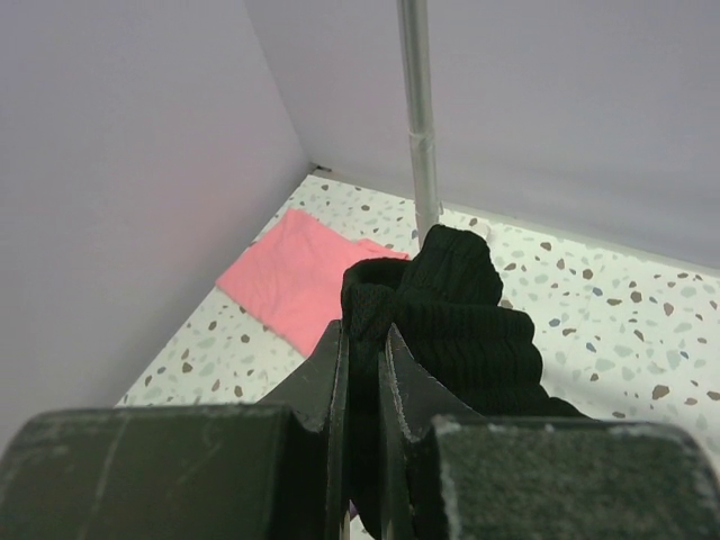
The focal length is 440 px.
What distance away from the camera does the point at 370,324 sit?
0.129m

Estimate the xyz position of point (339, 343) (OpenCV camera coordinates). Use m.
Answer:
(-0.008, 0.018, 0.121)

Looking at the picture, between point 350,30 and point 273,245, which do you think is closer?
point 350,30

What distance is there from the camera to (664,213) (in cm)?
60.8

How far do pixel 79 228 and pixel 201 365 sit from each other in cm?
27.4

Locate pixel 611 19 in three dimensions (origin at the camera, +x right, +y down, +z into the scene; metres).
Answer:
(0.260, -0.276, 0.468)

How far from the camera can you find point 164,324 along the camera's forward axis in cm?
78.7

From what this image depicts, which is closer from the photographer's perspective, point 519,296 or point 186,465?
point 186,465

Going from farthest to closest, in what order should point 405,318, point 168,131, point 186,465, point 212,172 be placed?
point 212,172 > point 168,131 > point 405,318 > point 186,465

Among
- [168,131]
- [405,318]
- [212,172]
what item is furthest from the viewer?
[212,172]

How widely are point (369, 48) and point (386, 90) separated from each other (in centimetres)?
6.8

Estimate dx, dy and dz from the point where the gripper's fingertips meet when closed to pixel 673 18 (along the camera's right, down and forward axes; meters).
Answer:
(0.308, -0.278, 0.291)

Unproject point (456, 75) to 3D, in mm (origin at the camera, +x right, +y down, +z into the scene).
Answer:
(123, -283, 620)

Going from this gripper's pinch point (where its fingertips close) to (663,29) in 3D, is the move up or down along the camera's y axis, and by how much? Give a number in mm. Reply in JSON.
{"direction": "up", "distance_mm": 273}

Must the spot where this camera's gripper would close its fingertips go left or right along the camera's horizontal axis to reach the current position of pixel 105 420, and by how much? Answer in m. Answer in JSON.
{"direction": "left", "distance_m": 0.019}

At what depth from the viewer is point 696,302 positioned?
59.4 centimetres

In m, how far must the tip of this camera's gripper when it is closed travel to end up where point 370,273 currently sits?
0.061

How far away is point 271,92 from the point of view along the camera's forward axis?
83.6 centimetres

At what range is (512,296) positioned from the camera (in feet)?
2.186

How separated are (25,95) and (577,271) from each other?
30.23 inches

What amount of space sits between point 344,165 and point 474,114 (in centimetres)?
33.7

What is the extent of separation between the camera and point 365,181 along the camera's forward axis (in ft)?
2.934

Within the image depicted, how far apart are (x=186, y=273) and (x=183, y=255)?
0.036 m

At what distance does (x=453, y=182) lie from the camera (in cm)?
78.5

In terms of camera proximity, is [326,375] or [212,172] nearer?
[326,375]

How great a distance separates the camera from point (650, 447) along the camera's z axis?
32 millimetres

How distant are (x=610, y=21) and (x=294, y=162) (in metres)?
0.633
